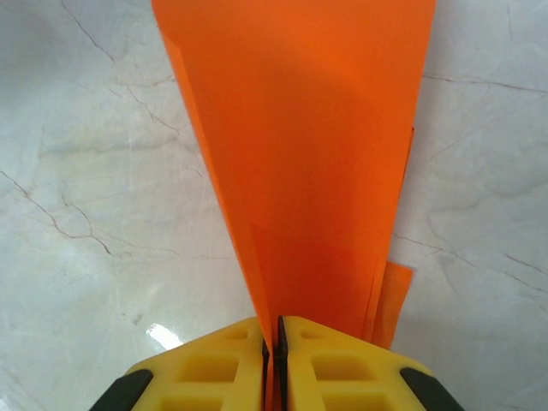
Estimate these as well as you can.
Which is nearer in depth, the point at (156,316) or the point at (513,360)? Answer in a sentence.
Of the point at (156,316) and the point at (513,360), the camera is closer to the point at (513,360).
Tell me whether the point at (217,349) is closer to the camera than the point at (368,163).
yep
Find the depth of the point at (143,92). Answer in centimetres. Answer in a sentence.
The distance between the lens and the point at (143,92) is 13.5 centimetres.
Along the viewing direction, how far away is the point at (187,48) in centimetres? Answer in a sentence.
The distance from the camera to the point at (187,48) is 11.0 centimetres.
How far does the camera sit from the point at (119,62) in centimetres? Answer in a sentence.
The distance between the lens and the point at (119,62) is 14.3 centimetres.
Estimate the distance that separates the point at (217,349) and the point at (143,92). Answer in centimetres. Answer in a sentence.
Measured in 3D, the distance from the point at (217,349) to the point at (143,92) is 10.8 centimetres.
